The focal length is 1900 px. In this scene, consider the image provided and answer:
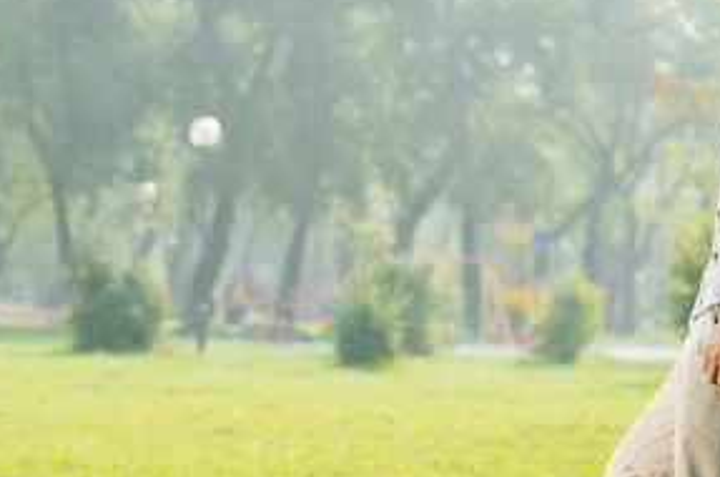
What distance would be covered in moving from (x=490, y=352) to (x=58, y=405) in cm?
2246

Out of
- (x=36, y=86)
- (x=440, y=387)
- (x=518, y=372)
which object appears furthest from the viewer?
(x=36, y=86)

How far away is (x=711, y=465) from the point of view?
4497mm

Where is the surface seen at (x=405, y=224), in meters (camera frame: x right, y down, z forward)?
(1.25, -0.38, 53.32)

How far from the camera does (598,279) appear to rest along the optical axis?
65.1 meters

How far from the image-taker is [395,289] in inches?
1359

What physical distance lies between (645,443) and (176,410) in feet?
46.8

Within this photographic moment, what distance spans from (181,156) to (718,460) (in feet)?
178

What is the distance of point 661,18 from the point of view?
5979cm

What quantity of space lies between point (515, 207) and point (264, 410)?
139ft

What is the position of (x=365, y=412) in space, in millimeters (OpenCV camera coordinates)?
(51, 1771, 19333)

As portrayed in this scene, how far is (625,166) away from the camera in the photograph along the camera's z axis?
208 ft

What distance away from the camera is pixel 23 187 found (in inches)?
2270

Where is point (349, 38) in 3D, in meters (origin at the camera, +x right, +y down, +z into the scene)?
(-0.29, -5.59, 53.60)

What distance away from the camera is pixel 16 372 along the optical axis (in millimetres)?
25000

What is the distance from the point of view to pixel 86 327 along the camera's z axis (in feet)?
108

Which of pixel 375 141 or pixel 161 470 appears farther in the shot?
pixel 375 141

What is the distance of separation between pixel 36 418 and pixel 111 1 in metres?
33.6

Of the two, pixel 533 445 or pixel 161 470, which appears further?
pixel 533 445

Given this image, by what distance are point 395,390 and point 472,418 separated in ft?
17.4

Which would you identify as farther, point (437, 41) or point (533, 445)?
point (437, 41)

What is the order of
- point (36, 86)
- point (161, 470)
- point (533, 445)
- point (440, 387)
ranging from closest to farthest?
point (161, 470) < point (533, 445) < point (440, 387) < point (36, 86)

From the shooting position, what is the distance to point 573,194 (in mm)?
71170
